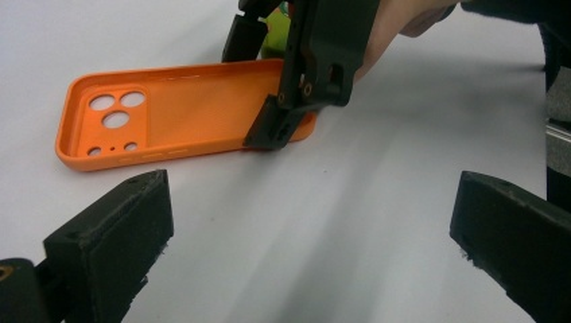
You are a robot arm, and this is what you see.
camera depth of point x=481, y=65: 10.5 in
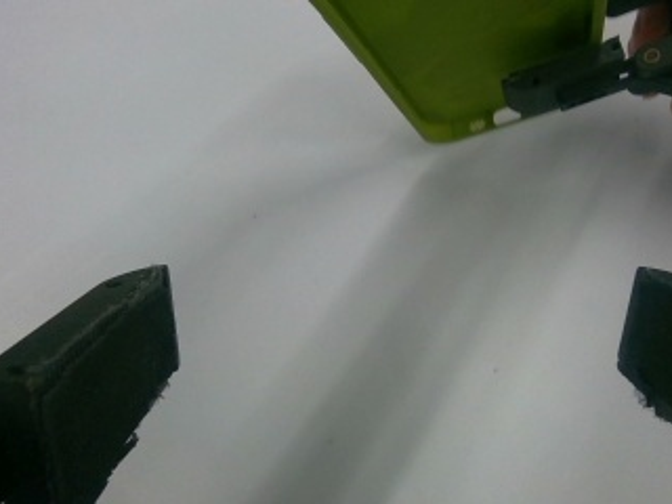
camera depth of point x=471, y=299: 7.9 in
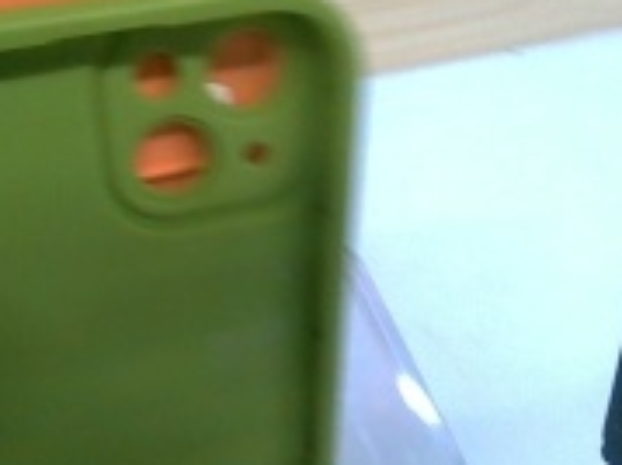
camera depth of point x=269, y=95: 4.6 in
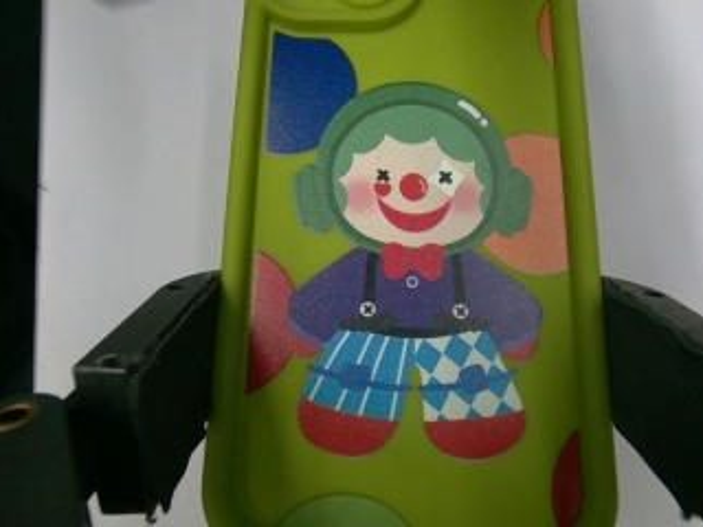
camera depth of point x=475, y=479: 2.9 in
